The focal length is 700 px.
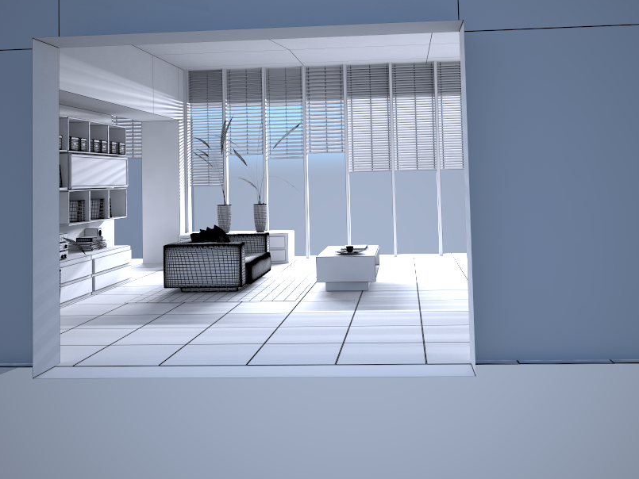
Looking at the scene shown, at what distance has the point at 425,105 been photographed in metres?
10.9

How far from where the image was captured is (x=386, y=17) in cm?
465

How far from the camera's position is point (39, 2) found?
16.2ft

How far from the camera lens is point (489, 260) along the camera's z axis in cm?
471

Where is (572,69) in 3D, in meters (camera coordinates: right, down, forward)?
(1.70, -1.13, 4.53)

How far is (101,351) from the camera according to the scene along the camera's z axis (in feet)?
17.8

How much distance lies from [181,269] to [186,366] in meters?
3.16

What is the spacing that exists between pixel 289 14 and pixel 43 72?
67.7 inches

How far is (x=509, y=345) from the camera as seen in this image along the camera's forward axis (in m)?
4.75

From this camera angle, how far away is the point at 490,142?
4642 mm

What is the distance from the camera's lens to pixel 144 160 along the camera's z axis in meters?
11.1

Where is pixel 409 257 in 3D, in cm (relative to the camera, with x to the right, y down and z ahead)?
(140, 27, 1088)

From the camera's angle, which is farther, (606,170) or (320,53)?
(320,53)

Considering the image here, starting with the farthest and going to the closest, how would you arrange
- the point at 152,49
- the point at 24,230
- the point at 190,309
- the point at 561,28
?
the point at 152,49 → the point at 190,309 → the point at 24,230 → the point at 561,28

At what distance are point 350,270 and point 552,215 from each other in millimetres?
3370

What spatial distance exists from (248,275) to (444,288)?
2206 mm

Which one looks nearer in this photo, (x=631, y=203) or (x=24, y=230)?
(x=631, y=203)

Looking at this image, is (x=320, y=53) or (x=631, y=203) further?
(x=320, y=53)

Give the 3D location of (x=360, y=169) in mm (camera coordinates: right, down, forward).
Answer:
(653, -1106, 11035)

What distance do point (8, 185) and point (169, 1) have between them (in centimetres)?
174

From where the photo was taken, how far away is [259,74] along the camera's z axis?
1131 cm

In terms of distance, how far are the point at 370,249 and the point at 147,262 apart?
4.31 metres

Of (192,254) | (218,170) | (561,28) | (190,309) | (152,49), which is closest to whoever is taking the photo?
(561,28)
